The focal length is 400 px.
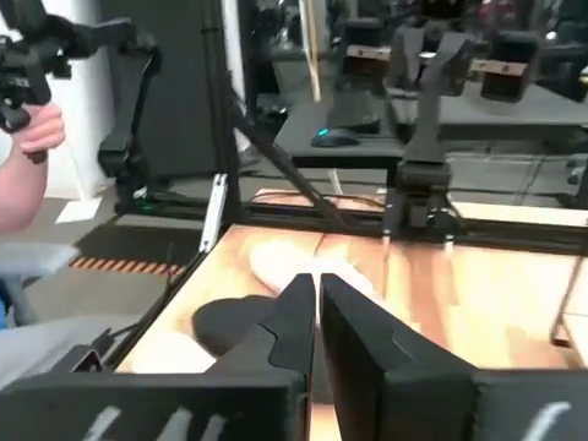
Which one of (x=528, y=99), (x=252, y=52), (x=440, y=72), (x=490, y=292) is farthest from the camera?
(x=252, y=52)

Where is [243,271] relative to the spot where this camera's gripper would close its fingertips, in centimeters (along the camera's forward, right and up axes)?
(56.0, -9.3, -6.7)

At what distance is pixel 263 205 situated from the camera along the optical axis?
33.82 inches

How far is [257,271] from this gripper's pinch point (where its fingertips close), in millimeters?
538

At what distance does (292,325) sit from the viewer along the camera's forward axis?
0.240 feet

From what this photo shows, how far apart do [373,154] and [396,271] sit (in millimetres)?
428

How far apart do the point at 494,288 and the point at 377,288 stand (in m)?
0.175

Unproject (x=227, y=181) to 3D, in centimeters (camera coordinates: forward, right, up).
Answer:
(77.6, -13.1, 7.5)

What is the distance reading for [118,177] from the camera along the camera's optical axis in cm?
82.8

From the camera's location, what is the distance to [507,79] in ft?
1.266

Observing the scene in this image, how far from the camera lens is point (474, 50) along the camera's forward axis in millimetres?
373

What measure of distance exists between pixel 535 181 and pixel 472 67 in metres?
3.108

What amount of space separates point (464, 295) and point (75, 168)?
9.869ft

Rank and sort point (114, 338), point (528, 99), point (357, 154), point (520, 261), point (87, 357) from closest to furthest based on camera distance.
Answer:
point (87, 357) → point (114, 338) → point (520, 261) → point (357, 154) → point (528, 99)

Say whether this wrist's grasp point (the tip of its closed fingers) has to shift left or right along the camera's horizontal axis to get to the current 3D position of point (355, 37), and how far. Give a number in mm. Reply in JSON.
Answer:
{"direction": "right", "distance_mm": 55}

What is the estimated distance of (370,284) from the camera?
612 mm

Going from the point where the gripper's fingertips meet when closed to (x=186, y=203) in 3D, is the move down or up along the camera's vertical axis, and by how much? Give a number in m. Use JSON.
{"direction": "up", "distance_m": 0.055}

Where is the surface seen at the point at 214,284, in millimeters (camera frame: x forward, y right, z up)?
(638, -128, -104)

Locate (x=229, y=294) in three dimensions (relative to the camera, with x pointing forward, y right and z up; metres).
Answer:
(0.615, -0.100, -0.115)

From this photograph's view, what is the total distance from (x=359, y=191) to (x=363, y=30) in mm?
538

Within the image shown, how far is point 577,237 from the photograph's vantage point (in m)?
0.714

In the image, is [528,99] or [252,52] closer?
[528,99]

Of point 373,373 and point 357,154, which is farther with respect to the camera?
point 357,154

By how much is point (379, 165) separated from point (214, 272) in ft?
1.781

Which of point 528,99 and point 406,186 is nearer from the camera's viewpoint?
point 406,186

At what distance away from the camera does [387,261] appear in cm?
68.4

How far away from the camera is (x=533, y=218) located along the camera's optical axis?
0.783 meters
